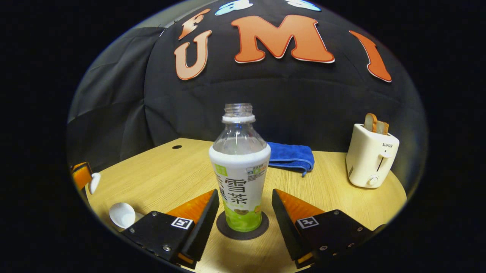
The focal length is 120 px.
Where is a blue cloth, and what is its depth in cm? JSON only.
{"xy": [292, 156], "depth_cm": 31.7}
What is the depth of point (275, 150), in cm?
37.0
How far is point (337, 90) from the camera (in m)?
0.251
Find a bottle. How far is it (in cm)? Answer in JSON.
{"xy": [240, 149], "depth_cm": 8.3}
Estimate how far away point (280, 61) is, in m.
0.286
